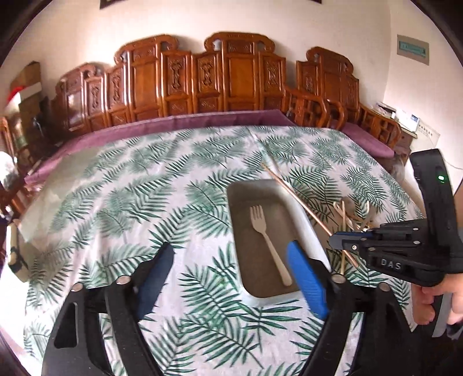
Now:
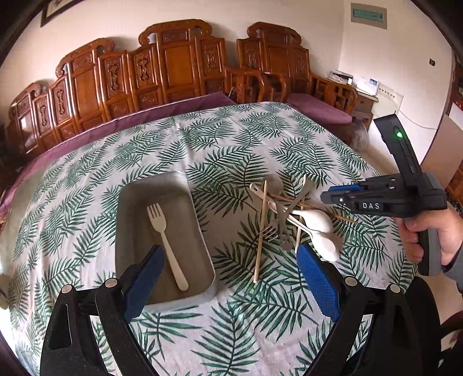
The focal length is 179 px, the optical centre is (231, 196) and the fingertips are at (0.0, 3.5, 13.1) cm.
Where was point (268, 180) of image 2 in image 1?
[345, 201]
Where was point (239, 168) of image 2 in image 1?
[319, 187]
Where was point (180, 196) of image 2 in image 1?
[274, 203]
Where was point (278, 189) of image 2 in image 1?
[352, 210]
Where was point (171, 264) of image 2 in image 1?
[276, 262]
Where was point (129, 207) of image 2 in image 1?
[230, 205]
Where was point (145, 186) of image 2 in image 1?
[246, 188]
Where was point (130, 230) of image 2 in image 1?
[232, 228]
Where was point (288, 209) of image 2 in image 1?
[361, 227]
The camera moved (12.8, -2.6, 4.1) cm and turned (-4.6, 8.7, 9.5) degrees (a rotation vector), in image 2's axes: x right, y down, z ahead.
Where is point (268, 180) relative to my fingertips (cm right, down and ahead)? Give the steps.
Match in image 1: (345, 201)
Lens distortion: too large to triangulate
Depth by eye ≈ 34.0 cm
Right of the camera ≈ 7.3 cm
Down from the camera ≈ -3.2 cm
From the fingertips = (right, down, depth) - fingertips = (7.3, -3.2, 34.0) - (0.0, 3.5, 13.1) = (7.3, -6.7, 20.9) cm
Would the fingertips close on that exact spot? no
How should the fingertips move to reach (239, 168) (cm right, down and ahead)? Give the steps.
Match in image 1: (319, 187)
Lens distortion: too large to triangulate
Depth by eye ≈ 38.2 cm
Right of the camera ≈ 1.7 cm
Down from the camera ≈ -6.2 cm
From the fingertips = (right, down, depth) - fingertips = (1.7, -6.2, 38.2) - (0.0, 3.5, 13.1) = (1.7, -9.7, 25.1) cm
Would the fingertips close on that exact spot? no
